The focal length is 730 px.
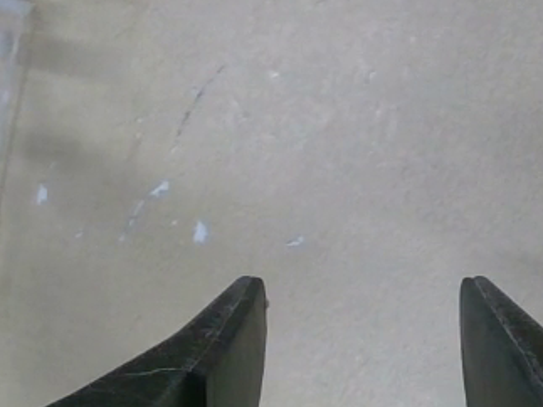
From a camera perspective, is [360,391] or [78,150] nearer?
[360,391]

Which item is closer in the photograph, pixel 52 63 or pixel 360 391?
pixel 360 391

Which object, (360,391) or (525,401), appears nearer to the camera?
(525,401)

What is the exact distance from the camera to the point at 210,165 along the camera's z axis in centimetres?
25.6

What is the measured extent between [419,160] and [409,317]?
4.9 cm

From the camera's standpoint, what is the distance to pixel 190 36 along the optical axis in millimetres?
255

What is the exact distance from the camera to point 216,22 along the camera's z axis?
0.820 feet

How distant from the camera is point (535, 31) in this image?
201 mm

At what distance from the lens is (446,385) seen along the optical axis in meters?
0.223

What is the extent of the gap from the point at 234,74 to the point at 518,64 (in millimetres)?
94

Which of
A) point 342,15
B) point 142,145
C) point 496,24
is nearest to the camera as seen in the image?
point 496,24

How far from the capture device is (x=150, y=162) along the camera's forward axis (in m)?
0.267

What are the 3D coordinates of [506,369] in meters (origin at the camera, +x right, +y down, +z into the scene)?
(0.031, 0.022, 0.094)

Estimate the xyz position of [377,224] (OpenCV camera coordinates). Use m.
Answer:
(0.034, 0.007, 0.229)

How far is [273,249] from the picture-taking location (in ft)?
0.812

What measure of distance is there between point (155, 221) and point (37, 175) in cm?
5.6

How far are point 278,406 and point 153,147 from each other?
0.100 metres

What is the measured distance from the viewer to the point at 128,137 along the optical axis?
27.1cm

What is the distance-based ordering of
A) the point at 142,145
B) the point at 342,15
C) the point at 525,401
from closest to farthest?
the point at 525,401, the point at 342,15, the point at 142,145

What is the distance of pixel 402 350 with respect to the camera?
22.9cm

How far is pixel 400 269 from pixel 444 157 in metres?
0.038

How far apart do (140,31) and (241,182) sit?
0.065 meters

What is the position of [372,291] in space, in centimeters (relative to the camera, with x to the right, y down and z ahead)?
(3.3, 2.8, 23.2)
